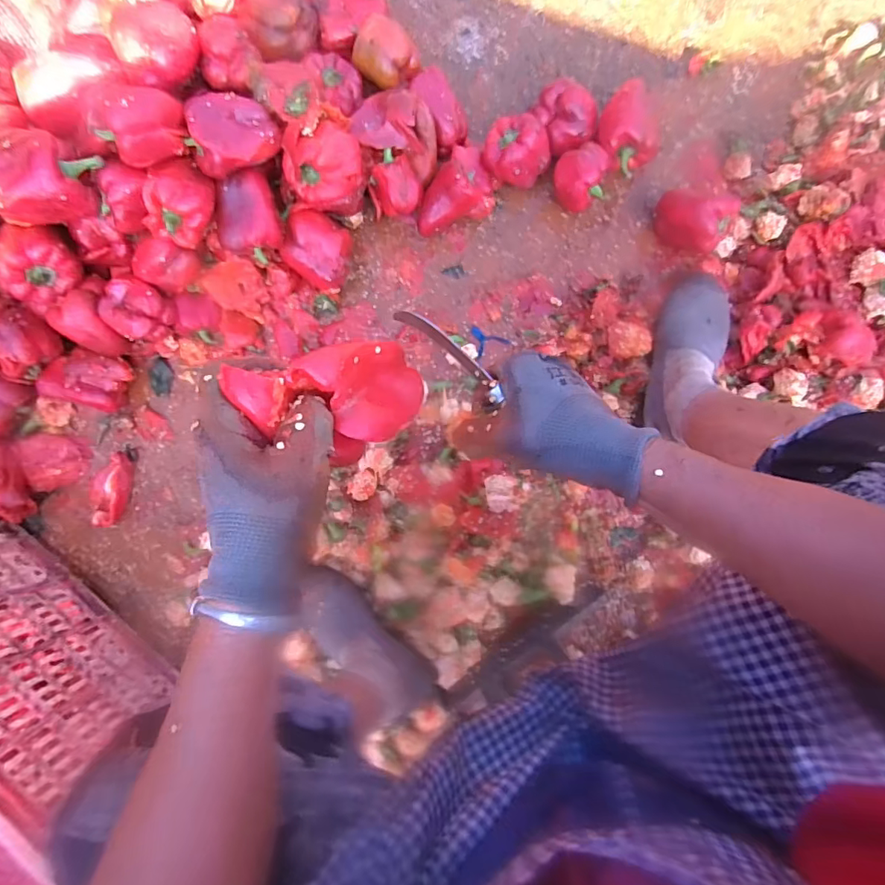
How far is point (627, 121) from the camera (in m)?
0.688
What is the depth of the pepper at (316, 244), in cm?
71.6
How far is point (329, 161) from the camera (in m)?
0.605
